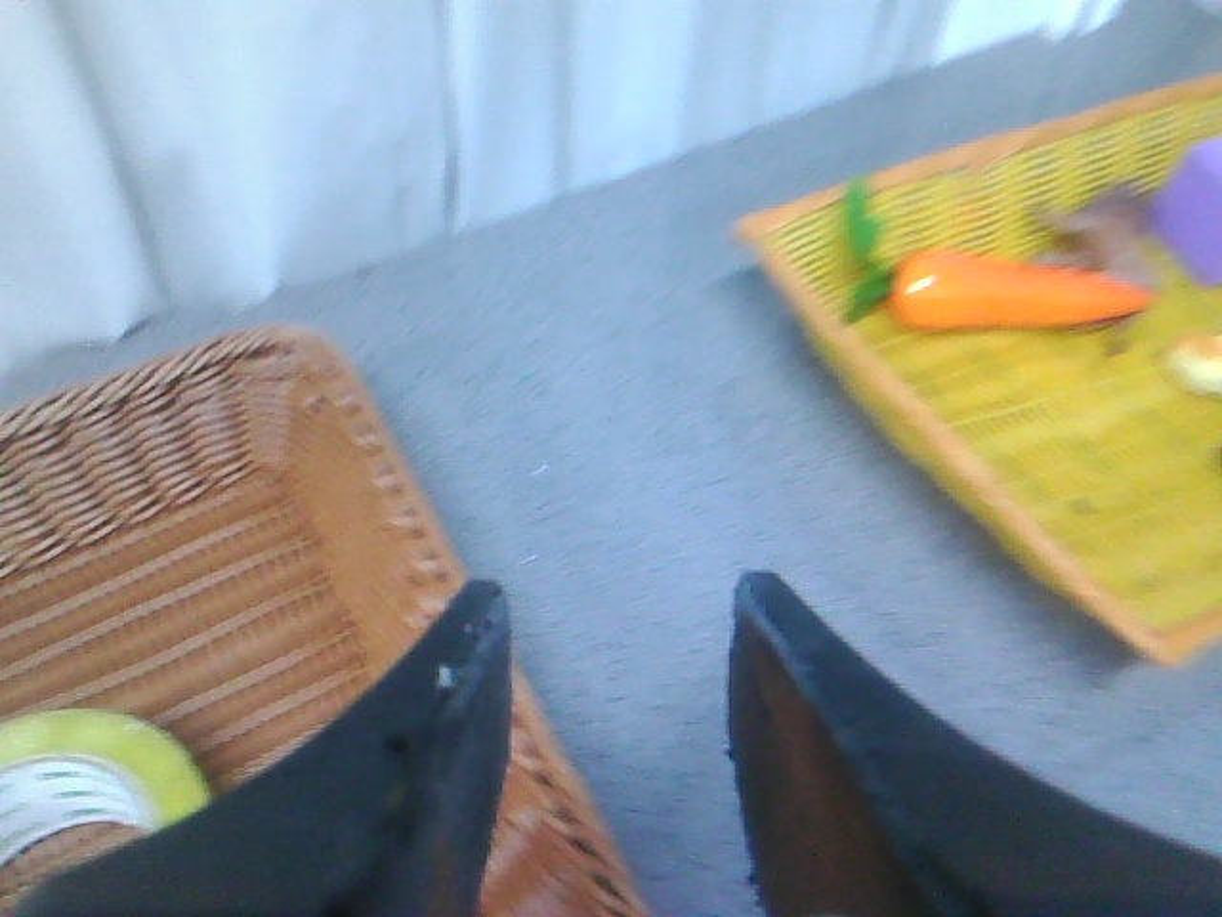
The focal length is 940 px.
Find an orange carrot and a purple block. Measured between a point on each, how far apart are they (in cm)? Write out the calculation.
Orange carrot: pixel (940, 287), depth ≈ 48.8 cm
Purple block: pixel (1190, 199), depth ≈ 55.7 cm
Difference across the image ≈ 18.0 cm
Depth difference = 55.7 - 48.8 = 6.9 cm
Straight-line distance = √(difference across the image² + depth difference²) = √(18.0² + 6.9²) = 19.3 cm
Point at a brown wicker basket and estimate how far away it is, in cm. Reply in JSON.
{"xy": [226, 553], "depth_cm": 40.2}
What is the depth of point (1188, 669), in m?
0.40
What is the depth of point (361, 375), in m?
0.49
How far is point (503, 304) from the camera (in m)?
0.53
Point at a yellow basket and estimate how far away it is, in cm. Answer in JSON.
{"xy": [1072, 447], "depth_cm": 47.1}
